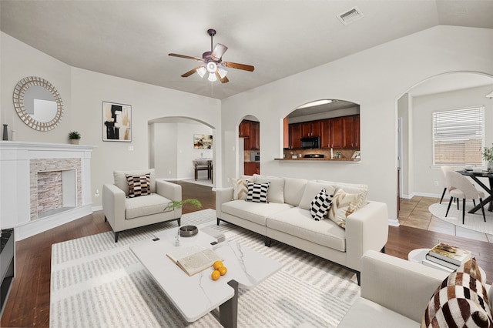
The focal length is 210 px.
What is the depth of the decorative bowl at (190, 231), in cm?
219.3
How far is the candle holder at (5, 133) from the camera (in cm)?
312.7
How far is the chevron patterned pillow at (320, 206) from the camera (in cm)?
243.9
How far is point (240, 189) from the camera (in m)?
3.494
